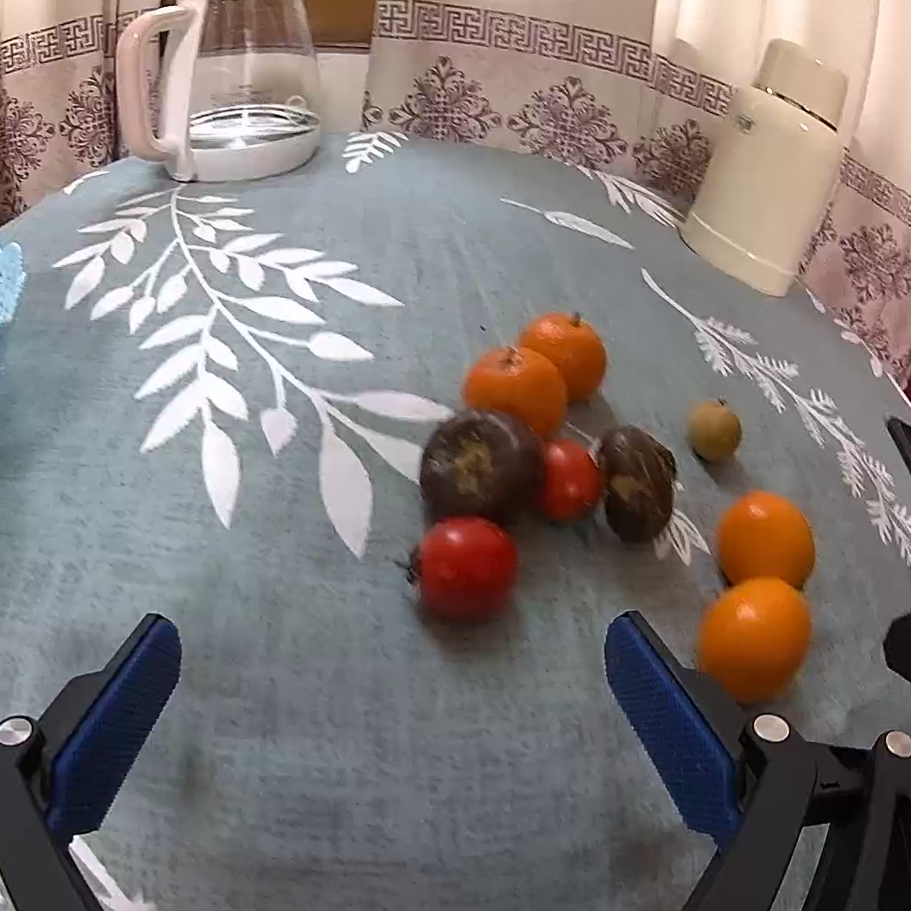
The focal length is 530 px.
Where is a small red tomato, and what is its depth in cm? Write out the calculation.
Position in the image: (463, 565)
Edges: (448, 616), (481, 518)
Span in pixels = √((481 - 448)² + (616 - 518)²) = 103 px
Real span ≈ 2.9 cm
Depth = focal length × real span / span in pixels = 530 × 2.9 / 103 = 14.9 cm
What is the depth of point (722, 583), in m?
0.166
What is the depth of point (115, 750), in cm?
7.4
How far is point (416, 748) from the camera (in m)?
0.120
